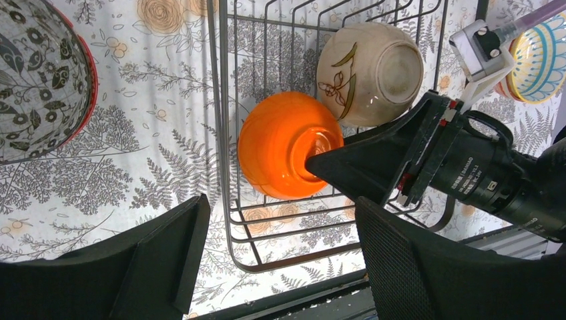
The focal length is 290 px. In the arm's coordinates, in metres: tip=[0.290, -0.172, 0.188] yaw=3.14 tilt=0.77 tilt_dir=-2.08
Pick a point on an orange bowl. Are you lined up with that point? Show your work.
Orange bowl: pixel (292, 131)
Spot straight below the gripper: (211, 148)
Offset right in the image ≈ 0.059 m
Offset up in the image ≈ 0.022 m
Image right, in the arm's axes = (cos(yaw), sin(yaw)) = (cos(3.14), sin(3.14)) = (-1.000, 0.002)
Image up, in the arm's axes = (-sin(yaw), cos(yaw)) = (-0.002, -1.000)
Move = offset right × image right + offset up × image up = 0.059 × (-1.000, 0.002) + 0.022 × (-0.002, -1.000) = (-0.059, -0.022) m
Goal = tip + move = (0.290, -0.172) + (-0.059, -0.022) = (0.231, -0.194) m
Length of the move = √((-0.059)² + (-0.022)²) = 0.063 m
Lined up (within 0.02 m)? 0.063 ≥ 0.02, so no
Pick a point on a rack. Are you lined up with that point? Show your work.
Rack: pixel (273, 33)
Spot straight below the gripper: (211, 148)
Offset right in the image ≈ 0.072 m
Offset up in the image ≈ 0.120 m
Image right, in the arm's axes = (cos(yaw), sin(yaw)) = (cos(3.14), sin(3.14)) = (-1.000, 0.002)
Image up, in the arm's axes = (-sin(yaw), cos(yaw)) = (-0.002, -1.000)
Move = offset right × image right + offset up × image up = 0.072 × (-1.000, 0.002) + 0.120 × (-0.002, -1.000) = (-0.072, -0.120) m
Goal = tip + move = (0.290, -0.172) + (-0.072, -0.120) = (0.218, -0.292) m
Length of the move = √((-0.072)² + (-0.120)²) = 0.140 m
Lined up (within 0.02 m)? 0.140 ≥ 0.02, so no
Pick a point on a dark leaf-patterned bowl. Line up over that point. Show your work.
Dark leaf-patterned bowl: pixel (48, 70)
Spot straight below the gripper: (211, 148)
Offset right in the image ≈ -0.124 m
Offset up in the image ≈ 0.073 m
Image right, in the arm's axes = (cos(yaw), sin(yaw)) = (cos(3.14), sin(3.14)) = (-1.000, 0.002)
Image up, in the arm's axes = (-sin(yaw), cos(yaw)) = (-0.002, -1.000)
Move = offset right × image right + offset up × image up = -0.124 × (-1.000, 0.002) + 0.073 × (-0.002, -1.000) = (0.124, -0.073) m
Goal = tip + move = (0.290, -0.172) + (0.124, -0.073) = (0.414, -0.245) m
Length of the move = √(0.124² + (-0.073)²) = 0.144 m
Lined up before moving (within 0.02 m)? 0.144 ≥ 0.02, so no
